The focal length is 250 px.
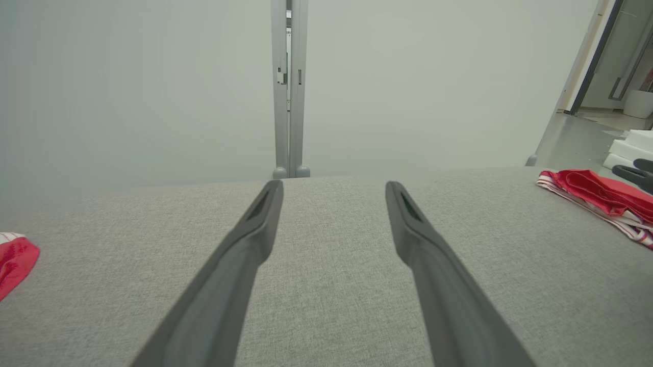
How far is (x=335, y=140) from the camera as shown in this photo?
724 mm

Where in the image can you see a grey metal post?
[289,102]

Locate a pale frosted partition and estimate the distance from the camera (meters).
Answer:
(153,76), 0.537 meters

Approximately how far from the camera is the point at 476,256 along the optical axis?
0.832 feet

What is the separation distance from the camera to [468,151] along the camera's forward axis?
87.3cm

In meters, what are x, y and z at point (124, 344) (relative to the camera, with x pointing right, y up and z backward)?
(-0.135, -0.115, -0.159)

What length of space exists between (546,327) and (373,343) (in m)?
0.14

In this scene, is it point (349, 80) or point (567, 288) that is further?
point (349, 80)

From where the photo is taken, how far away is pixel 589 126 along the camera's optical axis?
8.503 feet

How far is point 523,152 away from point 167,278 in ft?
3.88

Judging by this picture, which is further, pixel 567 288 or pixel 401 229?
pixel 567 288

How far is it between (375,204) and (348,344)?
18.6 cm

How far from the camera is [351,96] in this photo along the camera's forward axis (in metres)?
0.67

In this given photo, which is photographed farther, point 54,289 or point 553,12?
point 553,12

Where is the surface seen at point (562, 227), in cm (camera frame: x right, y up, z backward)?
(31.1, -6.9, -31.3)

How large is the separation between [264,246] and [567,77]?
1.20 metres

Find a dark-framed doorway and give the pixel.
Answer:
(594, 56)

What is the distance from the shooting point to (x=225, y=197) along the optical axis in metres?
0.33

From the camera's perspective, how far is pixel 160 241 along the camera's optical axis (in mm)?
247

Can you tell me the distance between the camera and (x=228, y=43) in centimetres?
54.7
